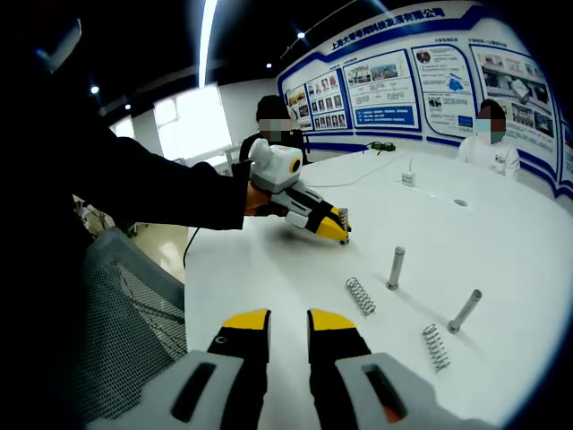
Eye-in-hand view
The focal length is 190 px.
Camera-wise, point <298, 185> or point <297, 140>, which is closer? point <298, 185>
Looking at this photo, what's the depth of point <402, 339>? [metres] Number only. 0.14
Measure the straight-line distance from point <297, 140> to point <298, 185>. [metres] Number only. 2.17
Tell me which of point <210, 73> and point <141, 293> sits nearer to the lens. point <141, 293>
